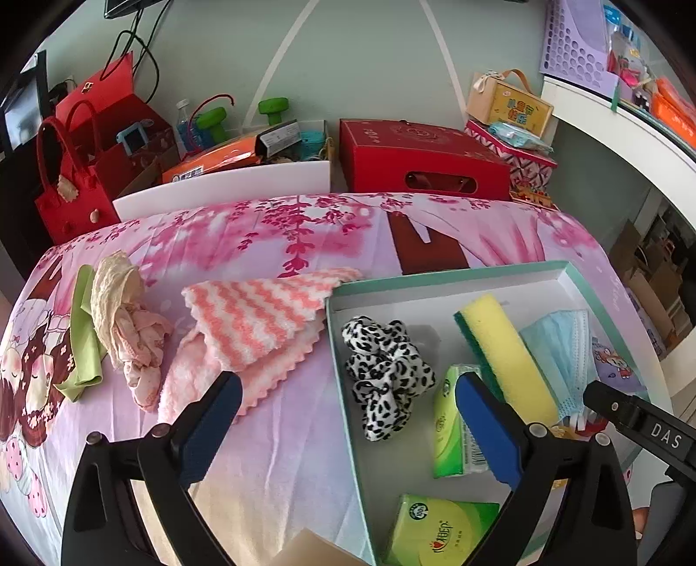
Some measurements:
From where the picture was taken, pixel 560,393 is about 5.5 inches away.
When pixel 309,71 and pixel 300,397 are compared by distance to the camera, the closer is pixel 300,397.
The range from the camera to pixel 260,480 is 5.5 inches.
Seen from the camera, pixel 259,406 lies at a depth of 6.8 inches.
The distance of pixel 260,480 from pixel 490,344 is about 6.7 inches.
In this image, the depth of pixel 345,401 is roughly 6.3 inches.
